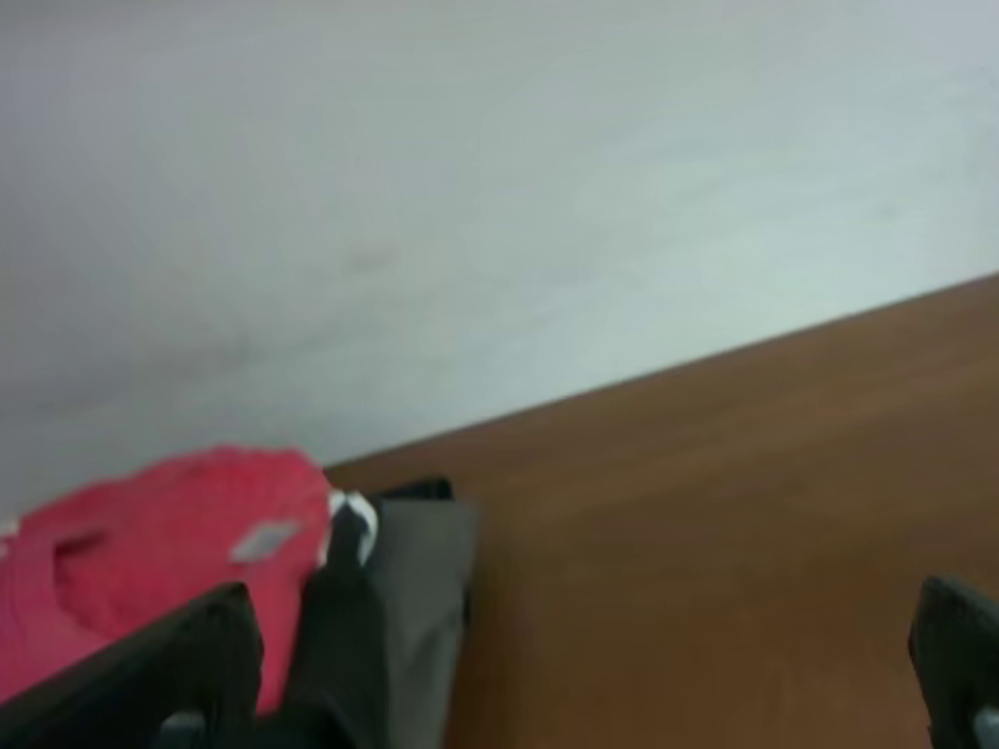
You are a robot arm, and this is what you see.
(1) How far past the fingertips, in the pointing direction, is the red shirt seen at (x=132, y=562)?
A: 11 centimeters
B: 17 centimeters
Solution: B
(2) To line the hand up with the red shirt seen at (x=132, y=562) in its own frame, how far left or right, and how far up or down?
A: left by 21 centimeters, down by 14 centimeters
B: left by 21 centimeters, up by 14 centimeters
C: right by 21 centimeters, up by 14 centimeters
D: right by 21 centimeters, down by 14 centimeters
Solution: A
